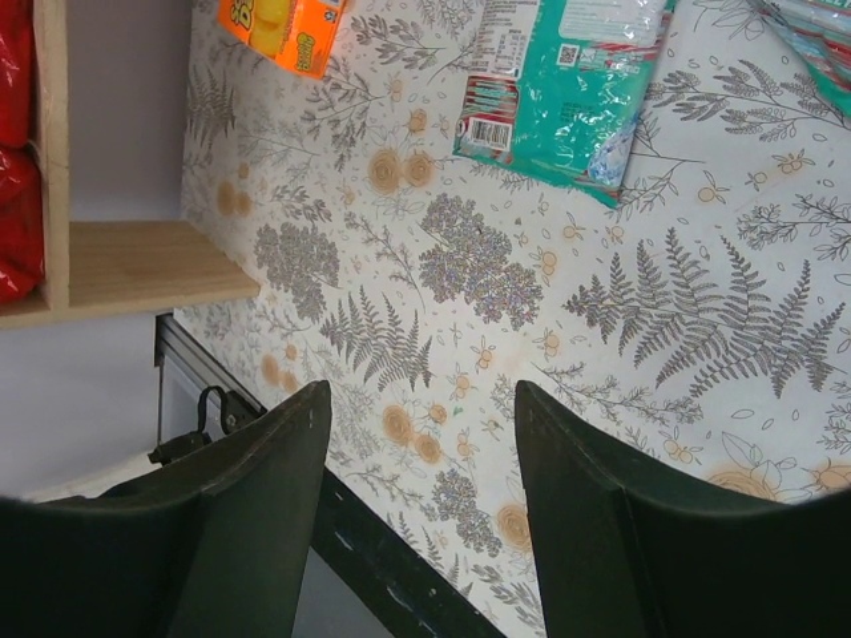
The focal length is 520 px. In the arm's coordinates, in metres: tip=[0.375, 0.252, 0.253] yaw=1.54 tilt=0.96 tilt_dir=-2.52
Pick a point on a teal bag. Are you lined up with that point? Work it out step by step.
Teal bag: pixel (560, 69)
Going straight down, the gripper lands at: (674, 307)
Gap right in the picture ≈ -0.068 m
Gap up in the picture ≈ 0.146 m
Picture right, in the arm's axes = (cos(yaw), sin(yaw)) = (cos(1.54), sin(1.54)) = (0.031, 1.000)
Picture up, in the arm's axes = (-sin(yaw), cos(yaw)) = (-1.000, 0.031)
Move = gap right · picture right + gap up · picture up = -0.068 · (0.031, 1.000) + 0.146 · (-1.000, 0.031) = (-0.148, -0.063) m
Target = tip + move = (0.375, 0.252) + (-0.148, -0.063) = (0.227, 0.189) m
Length of the move = √((-0.148)² + (-0.063)²) = 0.161 m
Lined up (within 0.02 m)? 0.161 ≥ 0.02, so no
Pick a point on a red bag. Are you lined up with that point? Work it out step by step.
Red bag: pixel (21, 235)
Going straight down, the gripper lands at: (674, 307)
Gap right in the picture ≈ -0.447 m
Gap up in the picture ≈ 0.046 m
Picture right, in the arm's axes = (cos(yaw), sin(yaw)) = (cos(1.54), sin(1.54)) = (0.031, 1.000)
Picture up, in the arm's axes = (-sin(yaw), cos(yaw)) = (-1.000, 0.031)
Move = gap right · picture right + gap up · picture up = -0.447 · (0.031, 1.000) + 0.046 · (-1.000, 0.031) = (-0.060, -0.446) m
Target = tip + move = (0.375, 0.252) + (-0.060, -0.446) = (0.315, -0.194) m
Length of the move = √((-0.060)² + (-0.446)²) = 0.450 m
Lined up (within 0.02 m)? 0.450 ≥ 0.02, so no
